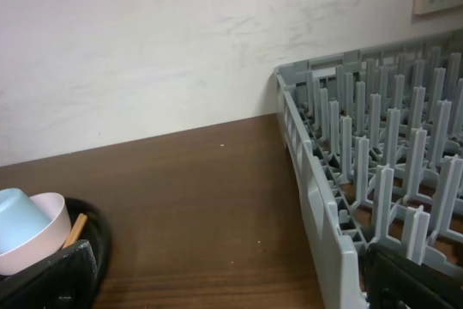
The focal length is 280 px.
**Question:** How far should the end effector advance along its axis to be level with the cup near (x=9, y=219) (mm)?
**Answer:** Approximately 186 mm

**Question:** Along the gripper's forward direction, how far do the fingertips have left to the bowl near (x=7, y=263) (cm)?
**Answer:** Approximately 16.1 cm

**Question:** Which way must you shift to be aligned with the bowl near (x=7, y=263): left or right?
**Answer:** Left

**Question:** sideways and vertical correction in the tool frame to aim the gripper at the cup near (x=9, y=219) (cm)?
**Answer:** 25.2 cm left and 13.1 cm down

